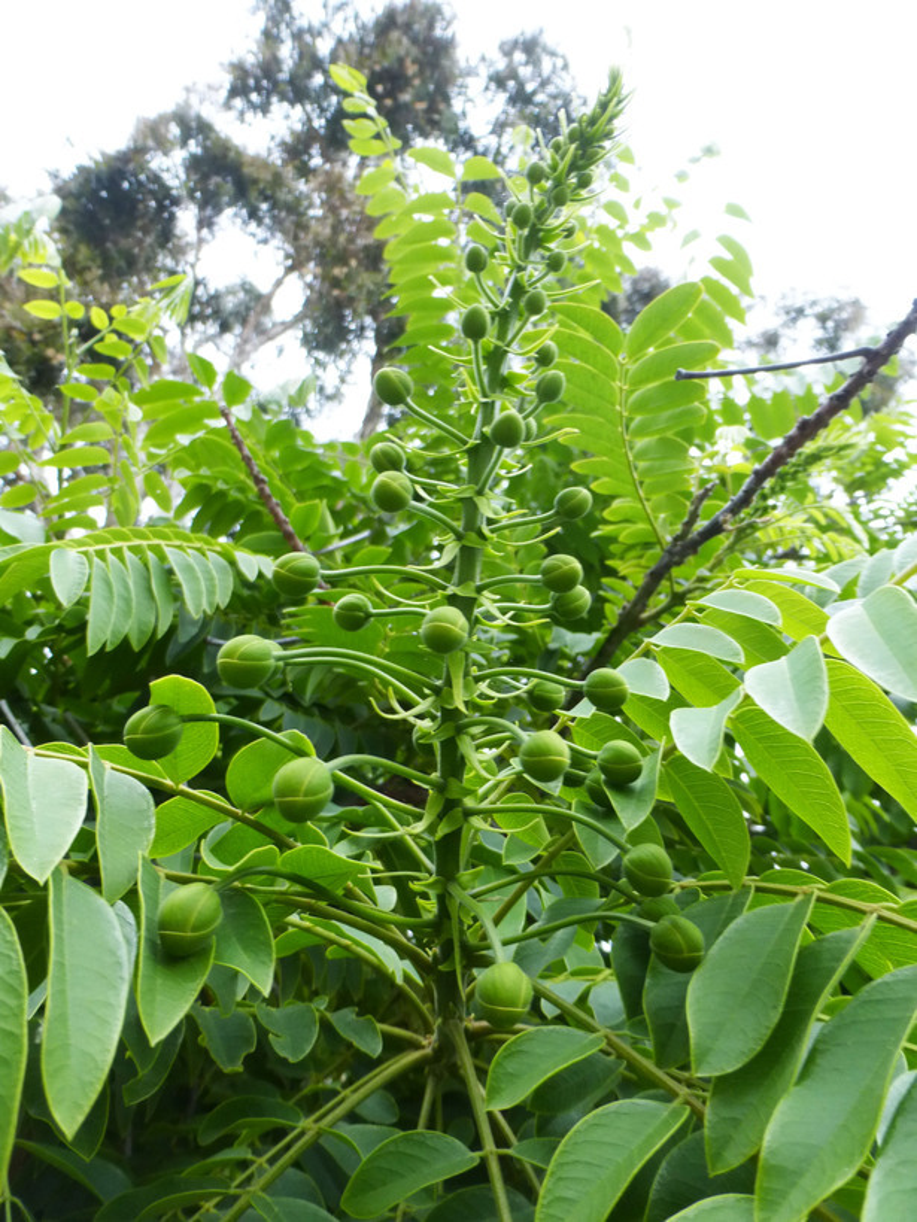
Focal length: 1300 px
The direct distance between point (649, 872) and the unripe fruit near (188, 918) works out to 0.149 m.
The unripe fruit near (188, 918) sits 0.376 m from the camera.
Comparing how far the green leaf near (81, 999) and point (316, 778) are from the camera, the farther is point (316, 778).
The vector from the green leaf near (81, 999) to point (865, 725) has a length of 0.243 m.
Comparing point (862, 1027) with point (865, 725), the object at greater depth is point (865, 725).
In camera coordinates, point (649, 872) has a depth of 0.425 m.
